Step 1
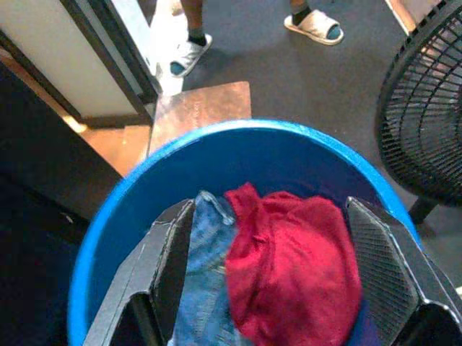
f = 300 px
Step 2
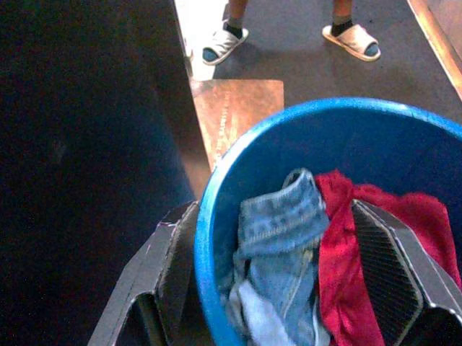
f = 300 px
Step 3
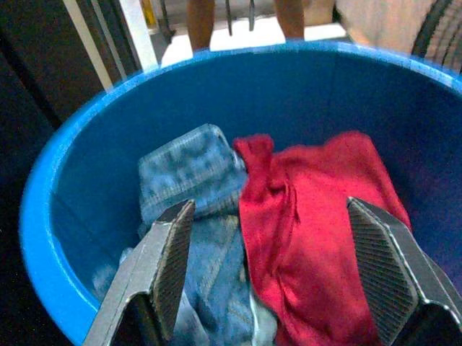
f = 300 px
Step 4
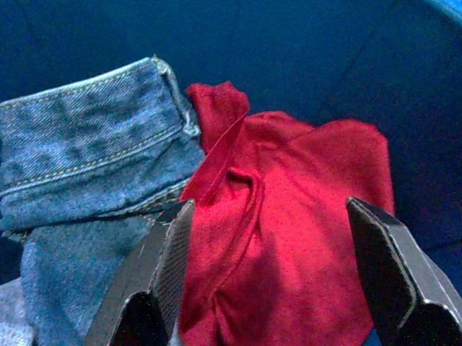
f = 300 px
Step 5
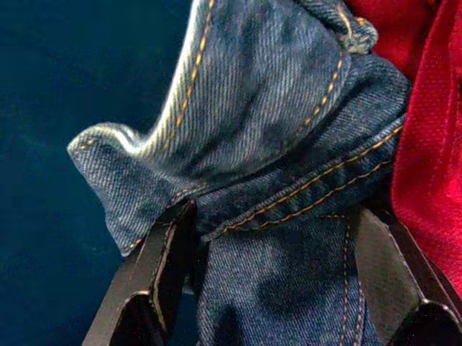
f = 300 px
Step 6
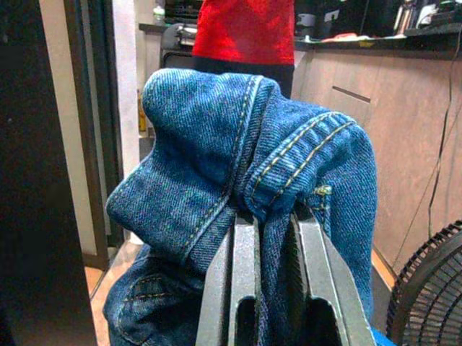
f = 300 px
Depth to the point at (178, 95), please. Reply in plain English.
About 97 millimetres from the camera.
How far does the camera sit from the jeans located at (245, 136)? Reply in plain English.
93 millimetres, roughly.
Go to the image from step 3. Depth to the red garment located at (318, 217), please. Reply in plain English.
Estimated at 252 millimetres.
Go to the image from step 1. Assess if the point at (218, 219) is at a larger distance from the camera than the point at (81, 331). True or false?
True
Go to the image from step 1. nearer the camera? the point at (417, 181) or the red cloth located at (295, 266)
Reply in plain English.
The red cloth located at (295, 266), by the look of it.
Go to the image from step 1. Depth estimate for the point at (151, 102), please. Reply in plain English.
Somewhere near 1165 millimetres.
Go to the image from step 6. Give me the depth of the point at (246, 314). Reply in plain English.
Estimated at 65 millimetres.
